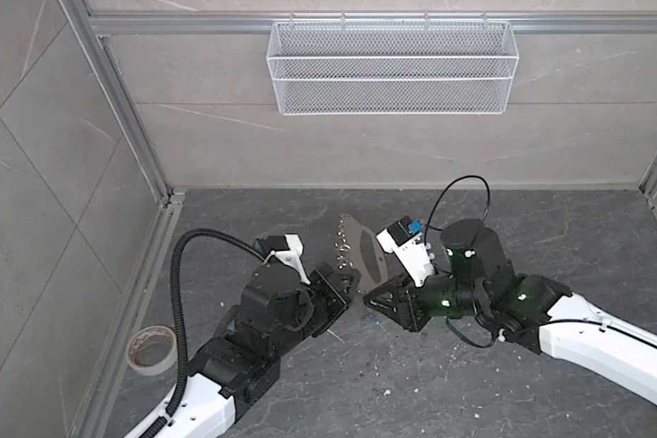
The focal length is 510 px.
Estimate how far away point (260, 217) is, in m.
1.177
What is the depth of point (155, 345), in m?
0.972
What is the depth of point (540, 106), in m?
1.088
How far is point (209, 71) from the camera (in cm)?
102.4
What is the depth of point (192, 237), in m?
0.624
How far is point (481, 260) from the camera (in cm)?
59.8
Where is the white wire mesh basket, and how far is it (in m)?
(444, 73), 0.897 m
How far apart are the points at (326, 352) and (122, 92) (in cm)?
66.5
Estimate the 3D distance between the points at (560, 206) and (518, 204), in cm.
9.7
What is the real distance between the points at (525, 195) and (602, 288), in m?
0.284
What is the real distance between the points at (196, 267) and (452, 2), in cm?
73.6
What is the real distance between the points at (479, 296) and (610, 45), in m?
0.657
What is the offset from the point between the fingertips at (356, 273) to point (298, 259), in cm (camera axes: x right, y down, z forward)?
-7.8, -2.4, -6.2
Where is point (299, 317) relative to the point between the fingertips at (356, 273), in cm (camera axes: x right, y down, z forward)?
-6.0, 3.9, -16.2
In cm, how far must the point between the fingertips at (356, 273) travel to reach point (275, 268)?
19.6
